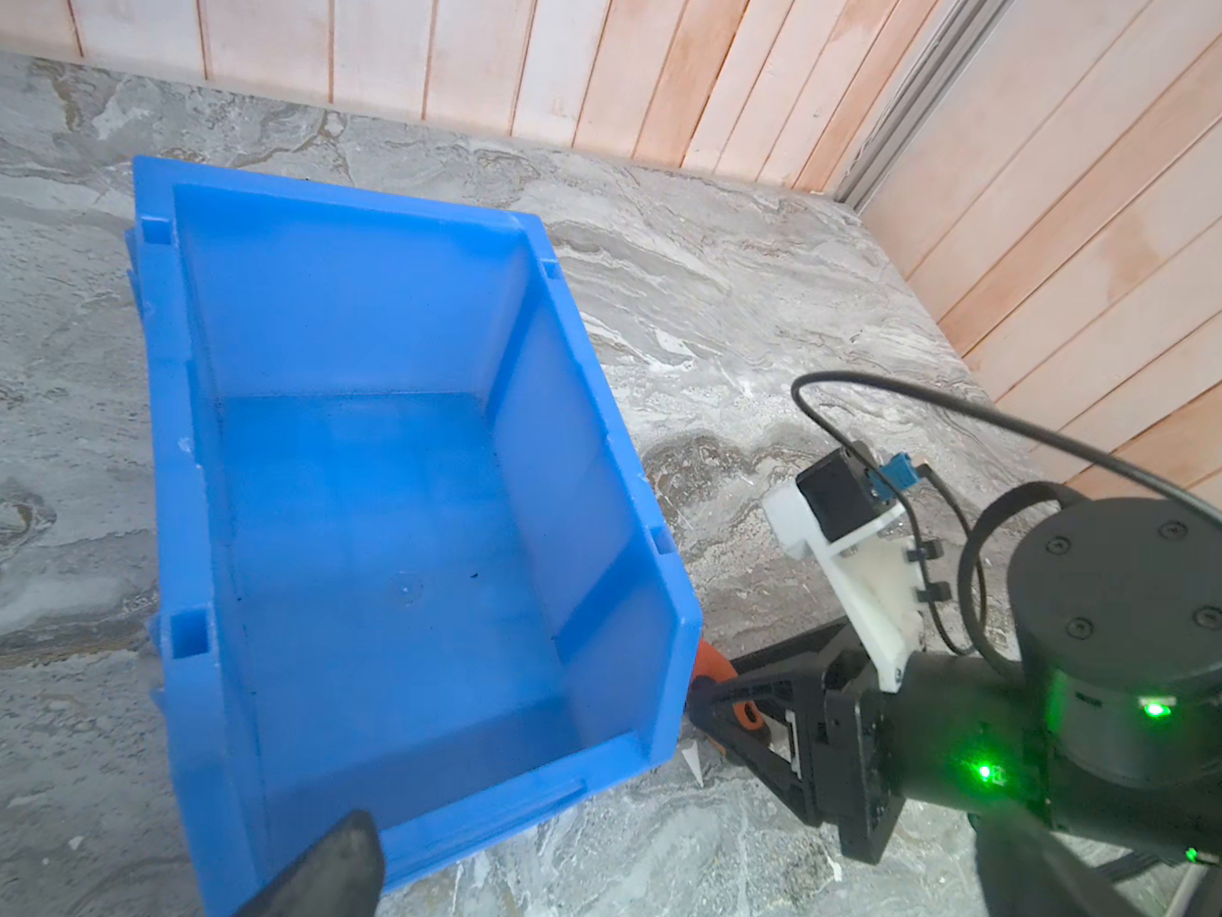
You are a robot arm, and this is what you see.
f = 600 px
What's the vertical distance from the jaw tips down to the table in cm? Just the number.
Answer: 19.4
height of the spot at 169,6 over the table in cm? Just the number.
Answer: 2.9
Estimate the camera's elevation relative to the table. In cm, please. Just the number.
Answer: 29.0
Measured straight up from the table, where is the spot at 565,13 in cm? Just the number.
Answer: 8.3
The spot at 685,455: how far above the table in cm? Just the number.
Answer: 0.0
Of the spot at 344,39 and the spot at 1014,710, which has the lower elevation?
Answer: spot at 344,39
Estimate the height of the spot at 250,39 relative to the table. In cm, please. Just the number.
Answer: 1.9
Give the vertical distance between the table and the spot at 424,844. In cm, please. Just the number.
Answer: 6.4
